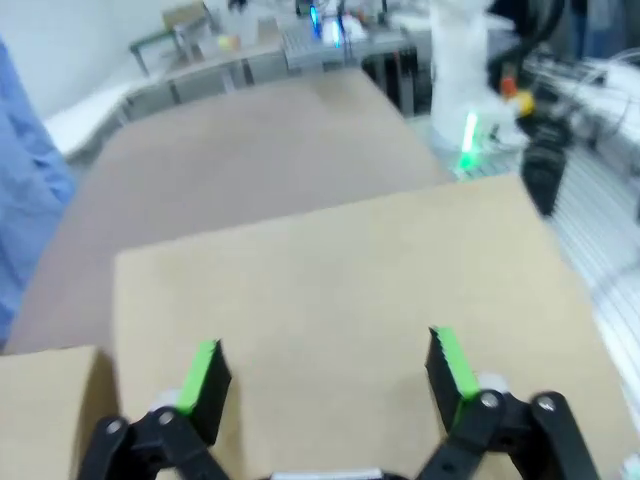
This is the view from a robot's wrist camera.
which is deeper the surface at (602, 317) or the surface at (108, 446)
Answer in a sentence. The surface at (602, 317) is more distant.
What's the distance to the surface at (282, 114) from the camera position? Tell me briefly. 23.8 in or so.
need distance the surface at (282, 114) to the surface at (590, 162)
Tell me briefly. Somewhere around 26.3 in.
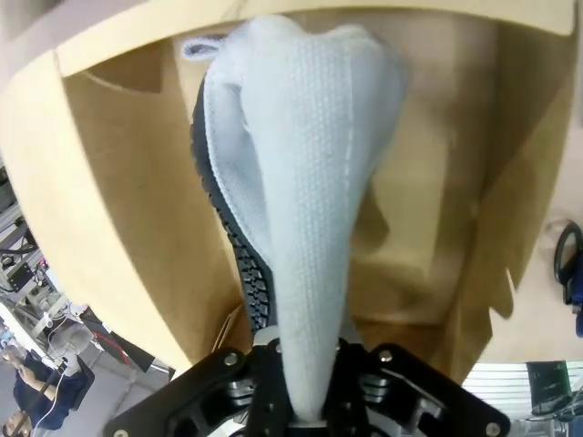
which is deeper the surface at (199, 329) or the surface at (49, 264)
Answer in a sentence. The surface at (49, 264) is more distant.
What's the distance to the surface at (425, 74) from the camera position? Tell me briefly. 5.8 in or so.
need distance the surface at (547, 405) to the surface at (199, 329)
Tell me briefly. Somewhere around 22.4 in.
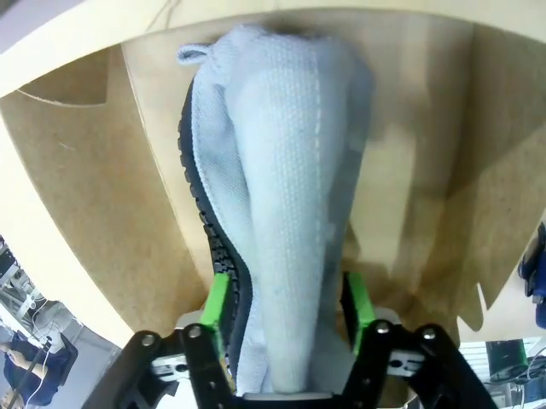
which is deeper the surface at (377, 73) or the surface at (306, 397)
Answer in a sentence. The surface at (377, 73) is more distant.
What's the distance to the surface at (446, 386) from the camera position? Tell me briefly. 2.9 in or so.
need distance the surface at (284, 85) to the surface at (209, 390)
Tell me briefly. Somewhere around 3.5 in.
